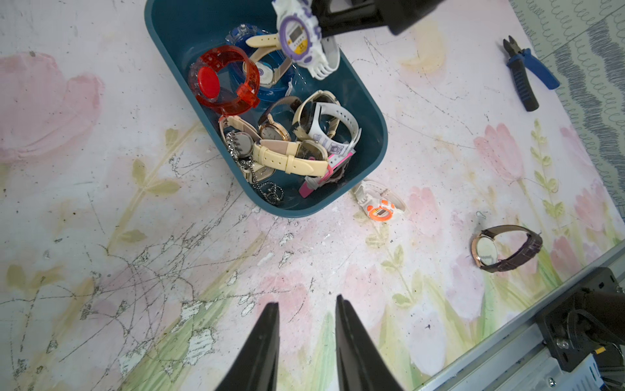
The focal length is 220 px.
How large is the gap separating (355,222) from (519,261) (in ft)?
0.664

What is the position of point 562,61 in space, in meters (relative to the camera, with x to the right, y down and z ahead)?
(0.591, -0.281, 0.508)

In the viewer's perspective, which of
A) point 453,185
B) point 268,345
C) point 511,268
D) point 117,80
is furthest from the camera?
point 453,185

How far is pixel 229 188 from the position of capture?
0.780ft

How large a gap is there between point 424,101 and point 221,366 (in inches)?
16.49

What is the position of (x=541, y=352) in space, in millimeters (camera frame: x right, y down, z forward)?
(321, 208, 300)

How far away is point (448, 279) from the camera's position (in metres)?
0.287

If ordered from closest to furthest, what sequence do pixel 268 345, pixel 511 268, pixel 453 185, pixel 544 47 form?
1. pixel 268 345
2. pixel 511 268
3. pixel 453 185
4. pixel 544 47

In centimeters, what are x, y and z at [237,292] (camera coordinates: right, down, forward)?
(-7.0, 9.4, 21.7)

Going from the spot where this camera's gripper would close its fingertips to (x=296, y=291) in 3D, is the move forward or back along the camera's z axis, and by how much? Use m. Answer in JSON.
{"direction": "forward", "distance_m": 0.137}

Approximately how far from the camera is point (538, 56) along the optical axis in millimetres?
539

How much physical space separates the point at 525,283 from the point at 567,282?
0.093 m

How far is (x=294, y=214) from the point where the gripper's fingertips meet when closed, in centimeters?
9.4

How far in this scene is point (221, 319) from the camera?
208 millimetres

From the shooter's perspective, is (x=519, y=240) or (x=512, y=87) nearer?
(x=519, y=240)

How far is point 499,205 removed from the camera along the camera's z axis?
0.346 meters

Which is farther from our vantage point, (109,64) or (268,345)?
(109,64)

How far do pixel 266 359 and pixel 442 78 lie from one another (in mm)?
460

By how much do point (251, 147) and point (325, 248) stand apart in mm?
132

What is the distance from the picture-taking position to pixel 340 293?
244 mm

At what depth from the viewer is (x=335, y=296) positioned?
9.52 inches

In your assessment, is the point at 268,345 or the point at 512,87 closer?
the point at 268,345

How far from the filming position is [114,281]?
0.631 feet

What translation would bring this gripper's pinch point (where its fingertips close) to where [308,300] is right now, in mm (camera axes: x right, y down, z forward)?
(0, 59, 138)

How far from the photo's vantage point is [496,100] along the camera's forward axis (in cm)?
40.8

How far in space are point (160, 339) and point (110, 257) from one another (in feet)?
0.266

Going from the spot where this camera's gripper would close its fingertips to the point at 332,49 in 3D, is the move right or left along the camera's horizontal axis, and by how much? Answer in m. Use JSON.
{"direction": "right", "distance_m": 0.020}
